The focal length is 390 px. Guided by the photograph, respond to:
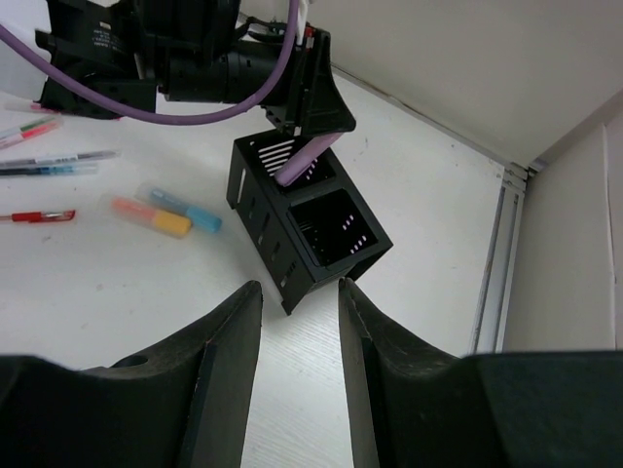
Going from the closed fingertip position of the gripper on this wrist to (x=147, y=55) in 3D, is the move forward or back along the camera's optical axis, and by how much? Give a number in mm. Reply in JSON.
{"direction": "forward", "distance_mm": 131}

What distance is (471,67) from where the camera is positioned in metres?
0.657

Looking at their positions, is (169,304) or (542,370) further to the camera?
(169,304)

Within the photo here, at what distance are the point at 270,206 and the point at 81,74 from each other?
0.666 feet

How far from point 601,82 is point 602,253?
28.9 centimetres

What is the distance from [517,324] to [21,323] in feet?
2.160

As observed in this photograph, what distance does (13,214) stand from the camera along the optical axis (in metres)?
0.453

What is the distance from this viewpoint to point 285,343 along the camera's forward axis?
0.479m

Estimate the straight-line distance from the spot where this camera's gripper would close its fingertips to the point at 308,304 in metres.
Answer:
0.367

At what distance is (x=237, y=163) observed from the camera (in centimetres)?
45.1

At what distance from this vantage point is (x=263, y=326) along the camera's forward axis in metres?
0.482

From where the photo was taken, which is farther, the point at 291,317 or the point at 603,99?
the point at 603,99

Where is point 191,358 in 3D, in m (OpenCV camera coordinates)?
(-0.024, 0.024, 0.075)

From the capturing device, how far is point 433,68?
2.243ft

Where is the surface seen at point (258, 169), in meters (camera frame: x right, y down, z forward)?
(-0.061, -0.075, 0.425)

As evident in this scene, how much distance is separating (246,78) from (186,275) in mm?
261

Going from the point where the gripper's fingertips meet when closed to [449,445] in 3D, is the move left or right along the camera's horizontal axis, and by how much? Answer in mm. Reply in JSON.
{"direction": "right", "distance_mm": 18}

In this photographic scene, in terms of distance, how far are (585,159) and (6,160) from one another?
0.860 m

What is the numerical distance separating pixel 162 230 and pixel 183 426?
473mm

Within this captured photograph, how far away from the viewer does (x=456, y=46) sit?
0.640 meters

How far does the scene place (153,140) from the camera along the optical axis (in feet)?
1.817

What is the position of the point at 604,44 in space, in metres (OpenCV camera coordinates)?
(0.428, -0.283, 0.560)

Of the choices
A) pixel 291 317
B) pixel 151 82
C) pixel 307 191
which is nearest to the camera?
pixel 151 82

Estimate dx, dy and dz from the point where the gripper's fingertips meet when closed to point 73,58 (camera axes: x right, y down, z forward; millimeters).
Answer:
(-157, -140, 107)

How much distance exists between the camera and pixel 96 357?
418 millimetres

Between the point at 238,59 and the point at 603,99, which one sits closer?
the point at 238,59

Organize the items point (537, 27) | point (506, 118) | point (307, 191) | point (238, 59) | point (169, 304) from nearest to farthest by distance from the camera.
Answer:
point (238, 59), point (307, 191), point (169, 304), point (537, 27), point (506, 118)
